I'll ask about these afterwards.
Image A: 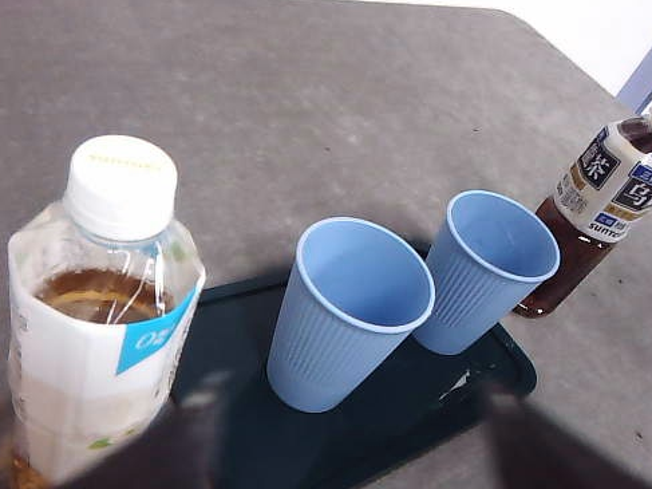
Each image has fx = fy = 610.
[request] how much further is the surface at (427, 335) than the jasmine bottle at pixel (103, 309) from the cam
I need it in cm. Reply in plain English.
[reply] The depth offset of the surface at (427, 335) relative to the jasmine bottle at pixel (103, 309) is 25.2cm.
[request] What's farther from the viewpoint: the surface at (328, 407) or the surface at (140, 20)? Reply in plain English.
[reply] When the surface at (328, 407) and the surface at (140, 20) are compared by camera distance, the farther is the surface at (140, 20).
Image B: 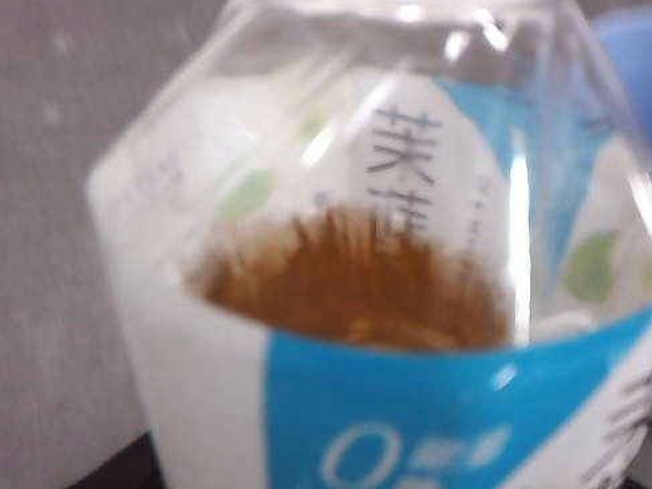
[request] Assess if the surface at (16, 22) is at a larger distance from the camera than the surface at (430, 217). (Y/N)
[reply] Y
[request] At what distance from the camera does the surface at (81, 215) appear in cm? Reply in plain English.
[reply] The surface at (81, 215) has a depth from the camera of 34.0cm.
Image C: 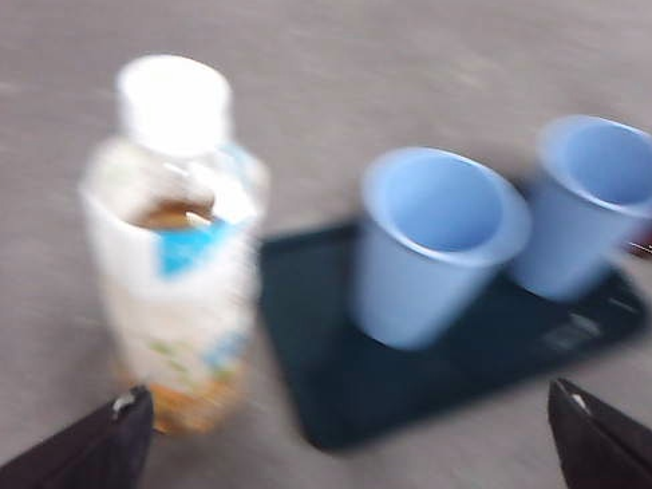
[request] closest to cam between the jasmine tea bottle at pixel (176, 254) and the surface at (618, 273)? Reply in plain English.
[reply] Of the surface at (618, 273) and the jasmine tea bottle at pixel (176, 254), the one nearer the lens is the jasmine tea bottle at pixel (176, 254).
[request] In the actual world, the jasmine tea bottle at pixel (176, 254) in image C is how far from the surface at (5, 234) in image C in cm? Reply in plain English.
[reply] The distance from the jasmine tea bottle at pixel (176, 254) in image C to the surface at (5, 234) in image C is 25.1cm.
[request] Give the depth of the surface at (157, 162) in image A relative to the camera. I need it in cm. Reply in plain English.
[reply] The surface at (157, 162) in image A lies at roughly 19.0cm from the camera.
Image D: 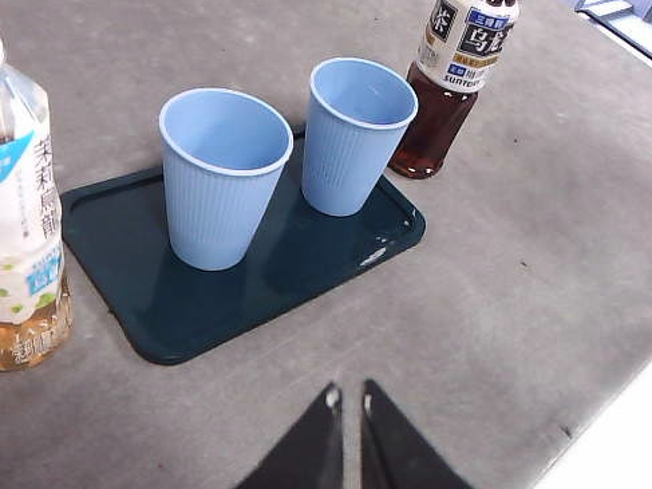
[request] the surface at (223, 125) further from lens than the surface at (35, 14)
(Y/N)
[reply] N
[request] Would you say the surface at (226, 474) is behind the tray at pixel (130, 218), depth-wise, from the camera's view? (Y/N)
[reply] N
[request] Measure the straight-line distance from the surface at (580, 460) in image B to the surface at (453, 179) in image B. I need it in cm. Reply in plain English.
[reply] The surface at (580, 460) in image B and the surface at (453, 179) in image B sit about 17.7cm from each other.
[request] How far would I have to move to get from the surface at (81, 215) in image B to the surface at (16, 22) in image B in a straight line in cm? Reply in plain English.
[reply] As the crow flies, the surface at (81, 215) in image B to the surface at (16, 22) in image B is 19.6cm.
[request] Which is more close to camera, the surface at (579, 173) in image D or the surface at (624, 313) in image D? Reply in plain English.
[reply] Of the surface at (579, 173) in image D and the surface at (624, 313) in image D, the lower depth value goes to the surface at (624, 313) in image D.
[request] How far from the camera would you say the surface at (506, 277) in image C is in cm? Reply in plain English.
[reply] The surface at (506, 277) in image C appears at a camera distance of 43.7cm.
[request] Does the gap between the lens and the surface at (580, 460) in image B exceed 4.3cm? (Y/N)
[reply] Y
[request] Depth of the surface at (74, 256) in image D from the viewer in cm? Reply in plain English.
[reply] Relative to the camera, the surface at (74, 256) in image D sits at a depth of 43.1cm.
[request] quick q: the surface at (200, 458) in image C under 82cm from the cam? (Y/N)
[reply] Y
